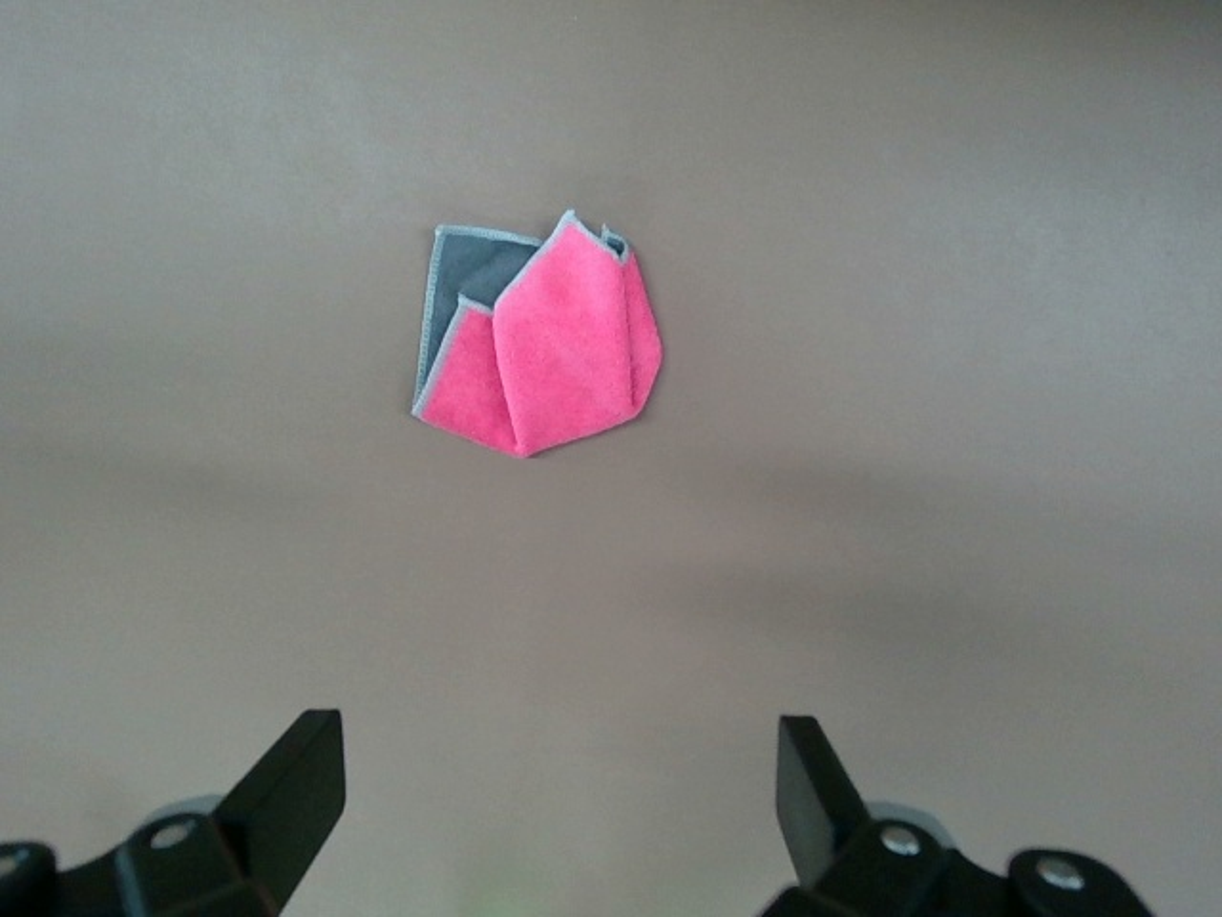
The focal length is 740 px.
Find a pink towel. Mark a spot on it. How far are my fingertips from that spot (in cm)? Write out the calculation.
Where the fingertips would meet: at (567, 730), depth ≈ 16.4 cm
Pink towel: at (541, 348), depth ≈ 50.0 cm
Ahead = object depth - fingertip depth = 50.0 - 16.4 = 33.6 cm
Right of the fingertips ≈ -3.9 cm
Down from the fingertips ≈ -13.6 cm
Total distance = √(ahead² + right² + down²) = √(33.6² + (-3.9)² + (-13.6)²) = 36.5 cm
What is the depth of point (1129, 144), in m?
0.487
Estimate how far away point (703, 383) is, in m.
0.528
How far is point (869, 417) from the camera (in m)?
0.532
